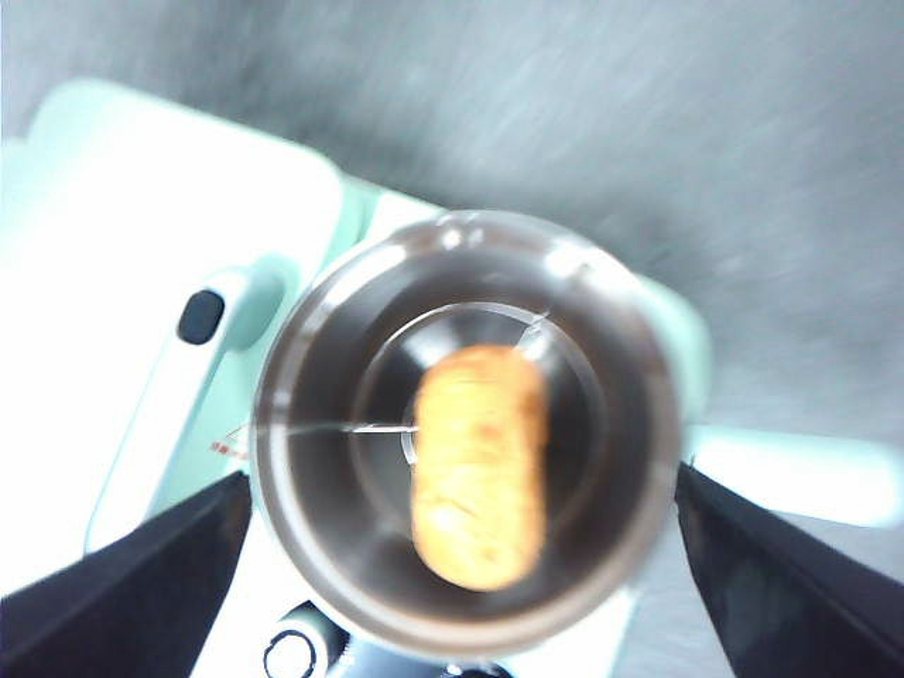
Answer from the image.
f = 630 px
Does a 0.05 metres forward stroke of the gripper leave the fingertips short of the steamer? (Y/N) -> Y
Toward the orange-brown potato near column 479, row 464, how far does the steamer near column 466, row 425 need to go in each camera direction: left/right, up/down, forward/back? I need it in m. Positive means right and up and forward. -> 0.004, -0.012, -0.003
